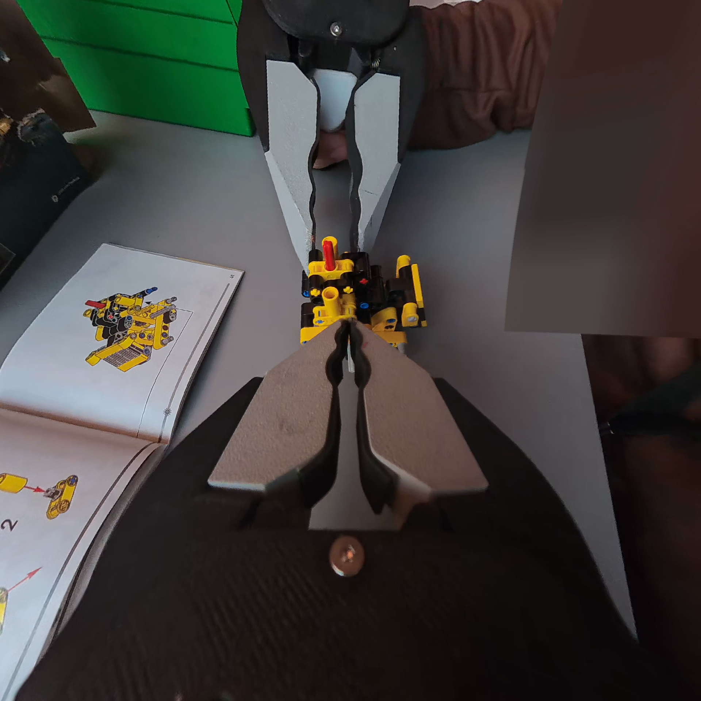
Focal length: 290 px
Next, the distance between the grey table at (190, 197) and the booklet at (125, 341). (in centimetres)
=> 12.9
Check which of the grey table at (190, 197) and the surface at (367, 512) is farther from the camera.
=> grey table at (190, 197)
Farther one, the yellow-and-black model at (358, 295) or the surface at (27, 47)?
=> surface at (27, 47)
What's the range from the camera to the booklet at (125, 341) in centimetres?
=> 17.5
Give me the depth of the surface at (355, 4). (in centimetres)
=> 14.1
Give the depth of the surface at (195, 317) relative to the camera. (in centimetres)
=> 18.7
